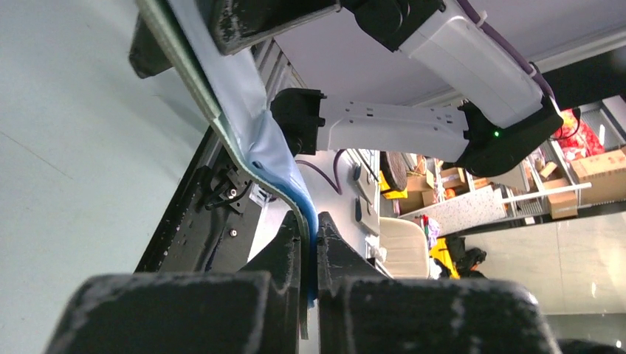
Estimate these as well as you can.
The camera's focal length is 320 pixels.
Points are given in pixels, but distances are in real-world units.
Input: How far is the spot at [582, 191] from the spot at [401, 306]? Reply in plain English.
Output: In the real scene, the spot at [582, 191] and the spot at [401, 306] are separated by 4.35 metres, point to point.
Input: How far is the spot at [555, 186] from the spot at [542, 201]? Reply in plain English.
Output: In the real scene, the spot at [555, 186] and the spot at [542, 201] are separated by 0.21 metres, point to point.
Input: How far is the spot at [475, 203] from the spot at [415, 23]? Reply in plain English.
Output: In the real scene, the spot at [475, 203] and the spot at [415, 23] are separated by 3.66 metres, point to point.
Input: Estimate how far from the lens the spot at [415, 23] is. Reply in plain English.
Output: The spot at [415, 23] lies at roughly 0.28 metres from the camera.
Input: If I'm looking through this camera, how far away is the spot at [542, 201]? Reply in plain English.
Output: The camera is separated from the spot at [542, 201] by 3.43 metres.
